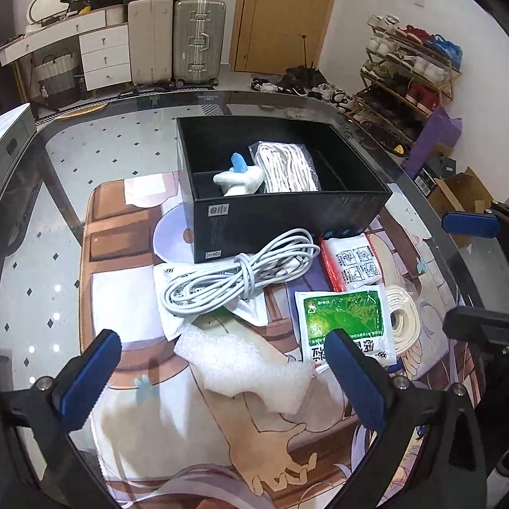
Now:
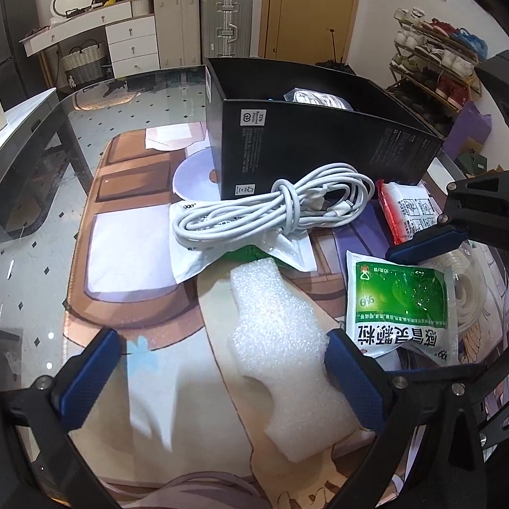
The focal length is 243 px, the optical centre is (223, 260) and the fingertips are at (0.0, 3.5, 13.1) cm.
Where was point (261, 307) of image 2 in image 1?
[229, 350]
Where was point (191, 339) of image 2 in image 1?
[180, 375]
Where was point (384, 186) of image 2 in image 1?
[325, 243]
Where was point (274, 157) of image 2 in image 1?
[236, 230]
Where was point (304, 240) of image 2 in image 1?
[260, 296]
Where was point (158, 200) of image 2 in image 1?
[142, 261]
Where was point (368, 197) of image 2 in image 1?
[315, 252]
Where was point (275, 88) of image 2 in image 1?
[241, 140]
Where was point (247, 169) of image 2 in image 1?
[214, 241]
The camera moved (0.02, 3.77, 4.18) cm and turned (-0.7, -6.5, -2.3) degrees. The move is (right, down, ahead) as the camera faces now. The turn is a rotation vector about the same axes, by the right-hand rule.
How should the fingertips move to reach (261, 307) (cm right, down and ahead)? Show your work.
Match in image 1: (229, 350)
Lens distortion: too large to triangulate
Depth by eye ≈ 11.3 cm
Right of the camera = (x − centre x) × depth ÷ focal length = (261 − 223) × 11.3 ÷ 243 = 1.8 cm
Down from the camera = (y − centre y) × depth ÷ focal length = (307 − 260) × 11.3 ÷ 243 = 2.2 cm
Offset = (right, down, depth) − fingertips = (1.8, 2.2, 11.3) − (0.0, 3.5, 13.1) = (1.8, -1.3, -1.8) cm
Between the fingers? maybe
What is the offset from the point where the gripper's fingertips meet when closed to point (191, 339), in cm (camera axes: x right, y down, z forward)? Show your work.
Match in image 1: (180, 375)
Lens distortion: too large to triangulate
Depth by eye ≈ 11.3 cm
Right of the camera ≈ -1.6 cm
Down from the camera ≈ 3.8 cm
Offset = (right, down, depth) − fingertips = (-1.6, 3.8, 11.3) − (0.0, 3.5, 13.1) = (-1.6, 0.3, -1.8) cm
Between the fingers? yes
